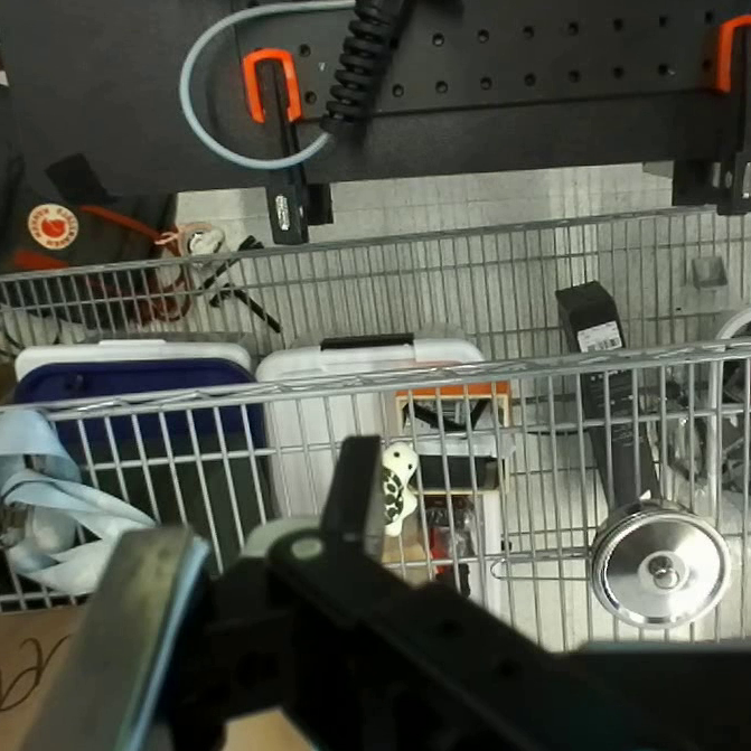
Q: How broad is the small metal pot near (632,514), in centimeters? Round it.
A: 11 cm
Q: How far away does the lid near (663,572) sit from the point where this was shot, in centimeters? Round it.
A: 61 cm
